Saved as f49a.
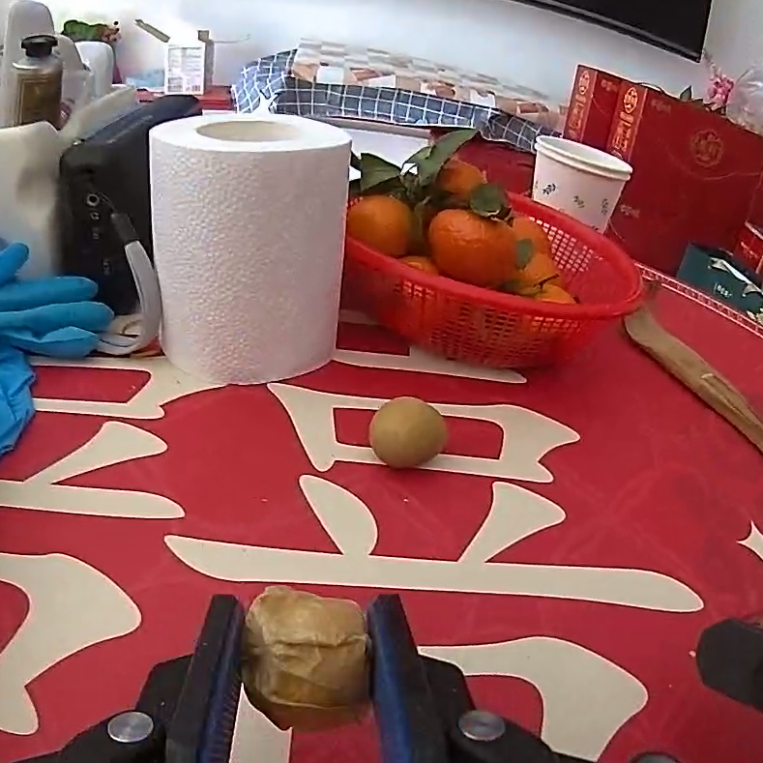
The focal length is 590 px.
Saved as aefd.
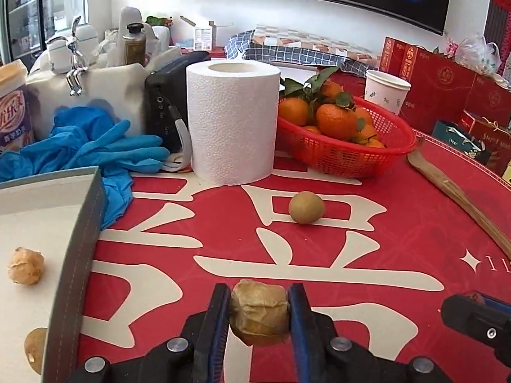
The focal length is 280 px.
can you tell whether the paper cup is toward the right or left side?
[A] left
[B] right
B
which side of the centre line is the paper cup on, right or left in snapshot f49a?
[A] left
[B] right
B
